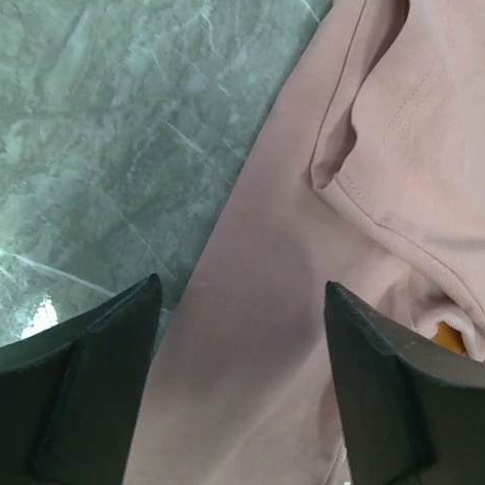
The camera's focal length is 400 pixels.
Suppose two grippers wait at opposite side edges of the image. Which one, left or right, has the shorter reach to the marble at pixel [98, 117]?
A. left
B. right
A
To fix the centring error on the fabric at pixel [415, 174], should the camera be rotated right or left?
A. right
B. left
A
